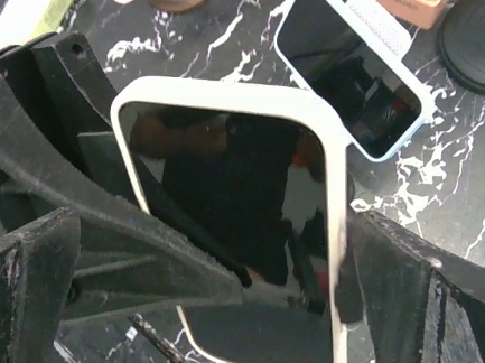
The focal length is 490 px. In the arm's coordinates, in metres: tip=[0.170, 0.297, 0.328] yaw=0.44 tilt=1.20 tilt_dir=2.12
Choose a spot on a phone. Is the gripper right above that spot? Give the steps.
Phone: at (233, 146)
Where the gripper would land: (228, 229)
Error right in the picture: about 0.009 m
Error up in the picture: about 0.019 m
Picture right, in the arm's axes = (cos(yaw), sin(yaw)) = (cos(0.44), sin(0.44)) = (0.905, 0.426)
Picture up, in the arm's axes = (-sin(yaw), cos(yaw)) = (-0.426, 0.905)
Move = error right * picture right + error up * picture up = 0.009 * (0.905, 0.426) + 0.019 * (-0.426, 0.905) = (0.000, 0.021) m
Target = tip + move = (0.170, 0.297) + (0.000, 0.021) = (0.170, 0.318) m
Length of the move = sqrt(0.000^2 + 0.021^2) = 0.021 m
Lined up (within 0.02 m)? 0.021 >= 0.02, so no
